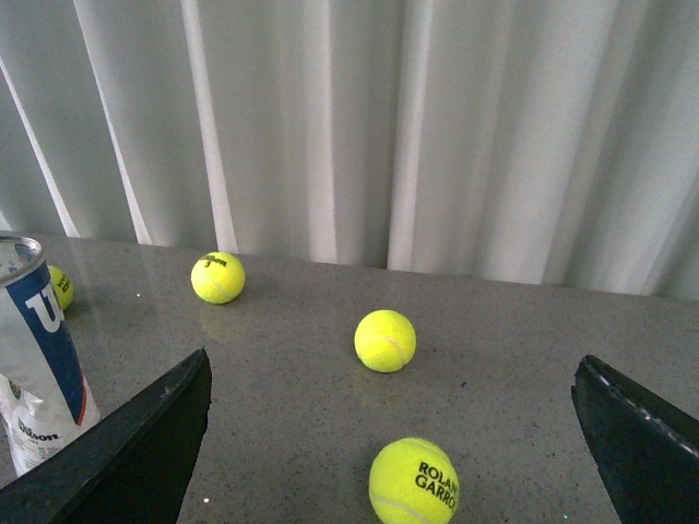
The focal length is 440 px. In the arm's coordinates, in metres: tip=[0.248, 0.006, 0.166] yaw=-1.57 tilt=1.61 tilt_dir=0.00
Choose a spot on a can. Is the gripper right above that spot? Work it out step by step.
Can: at (38, 348)
Spot straight below the gripper: below the picture
Error right in the picture: about -0.197 m
Error up in the picture: about 0.128 m
Picture right, in the arm's axes = (cos(yaw), sin(yaw)) = (cos(-1.57), sin(-1.57)) = (0.001, -1.000)
Picture up, in the arm's axes = (-sin(yaw), cos(yaw)) = (1.000, 0.001)
Move = error right * picture right + error up * picture up = -0.197 * (0.001, -1.000) + 0.128 * (1.000, 0.001) = (0.128, 0.197) m
Goal = tip + move = (0.248, 0.006) + (0.128, 0.197) = (0.376, 0.203) m
Length of the move = sqrt(0.128^2 + 0.197^2) = 0.235 m
Lined up (within 0.02 m)? 0.235 >= 0.02, so no
